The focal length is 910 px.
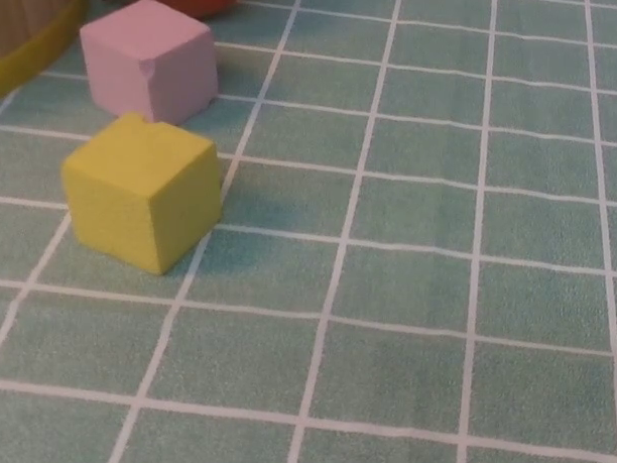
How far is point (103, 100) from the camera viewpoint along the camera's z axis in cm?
37.8

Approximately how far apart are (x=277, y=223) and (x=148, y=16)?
102 millimetres

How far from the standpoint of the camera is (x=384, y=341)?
29.0 cm

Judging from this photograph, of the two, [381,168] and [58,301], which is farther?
[381,168]

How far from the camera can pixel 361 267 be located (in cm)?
31.4

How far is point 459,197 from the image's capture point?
0.342 meters

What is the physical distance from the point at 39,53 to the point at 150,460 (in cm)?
20.3

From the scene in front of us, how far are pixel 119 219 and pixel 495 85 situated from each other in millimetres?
181

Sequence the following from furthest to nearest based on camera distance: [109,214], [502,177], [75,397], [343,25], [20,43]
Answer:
[343,25] → [20,43] → [502,177] → [109,214] → [75,397]

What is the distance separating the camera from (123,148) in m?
0.306

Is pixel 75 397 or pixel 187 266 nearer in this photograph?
pixel 75 397

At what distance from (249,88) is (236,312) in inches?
5.08

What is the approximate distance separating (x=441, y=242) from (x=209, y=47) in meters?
0.123

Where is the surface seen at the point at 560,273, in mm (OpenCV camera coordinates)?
(87, 15, 311)

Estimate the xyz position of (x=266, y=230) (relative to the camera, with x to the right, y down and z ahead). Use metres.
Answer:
(-0.015, 0.000, 0.328)

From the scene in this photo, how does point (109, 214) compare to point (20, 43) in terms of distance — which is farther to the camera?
point (20, 43)

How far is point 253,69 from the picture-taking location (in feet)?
1.333

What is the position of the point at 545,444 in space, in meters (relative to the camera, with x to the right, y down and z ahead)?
(0.069, 0.062, 0.259)

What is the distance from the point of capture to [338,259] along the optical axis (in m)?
0.317

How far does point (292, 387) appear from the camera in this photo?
0.907 ft

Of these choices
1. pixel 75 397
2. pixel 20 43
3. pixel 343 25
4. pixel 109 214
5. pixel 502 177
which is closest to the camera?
pixel 75 397

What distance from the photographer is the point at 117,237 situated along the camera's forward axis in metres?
0.310

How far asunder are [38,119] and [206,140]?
9.9cm
